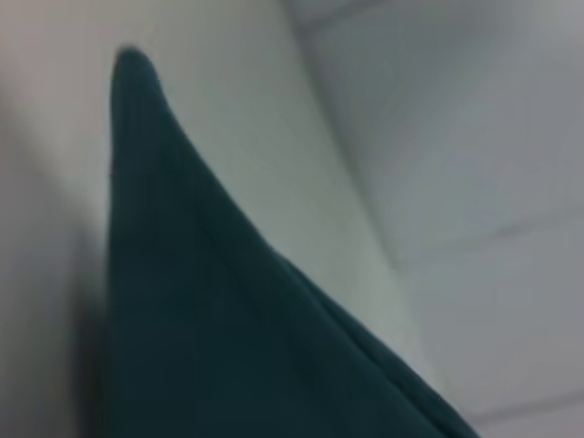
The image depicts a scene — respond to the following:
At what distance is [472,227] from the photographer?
3.405 feet

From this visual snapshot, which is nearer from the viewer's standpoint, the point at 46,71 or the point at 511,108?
the point at 46,71

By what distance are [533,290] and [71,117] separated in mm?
902

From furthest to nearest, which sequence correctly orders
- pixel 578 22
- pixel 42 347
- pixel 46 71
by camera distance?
pixel 578 22 > pixel 46 71 > pixel 42 347

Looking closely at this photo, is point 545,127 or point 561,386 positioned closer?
point 545,127

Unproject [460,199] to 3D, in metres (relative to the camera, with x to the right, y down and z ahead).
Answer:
(0.235, -0.027, 1.013)

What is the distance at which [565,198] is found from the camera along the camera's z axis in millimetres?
1006

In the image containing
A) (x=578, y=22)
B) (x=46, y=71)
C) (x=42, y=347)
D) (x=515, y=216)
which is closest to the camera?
(x=42, y=347)

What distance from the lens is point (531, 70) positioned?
923mm

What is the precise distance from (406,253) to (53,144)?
2.657 feet

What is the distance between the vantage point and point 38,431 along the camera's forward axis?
0.763 feet

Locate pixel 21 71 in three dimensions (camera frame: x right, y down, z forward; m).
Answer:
(-0.111, -0.061, 0.295)

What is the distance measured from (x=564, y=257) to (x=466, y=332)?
188 mm

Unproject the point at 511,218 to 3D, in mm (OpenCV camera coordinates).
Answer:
(308, 0, 1028)

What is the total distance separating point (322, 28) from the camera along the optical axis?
92.1 centimetres

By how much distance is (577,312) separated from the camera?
1100mm

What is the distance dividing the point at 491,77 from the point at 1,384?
813mm

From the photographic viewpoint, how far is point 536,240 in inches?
41.16

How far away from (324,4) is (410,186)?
273mm

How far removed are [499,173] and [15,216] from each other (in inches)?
32.54

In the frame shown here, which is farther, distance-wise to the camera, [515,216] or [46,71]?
[515,216]

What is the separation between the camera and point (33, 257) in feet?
0.86

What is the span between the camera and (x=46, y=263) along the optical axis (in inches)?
10.52
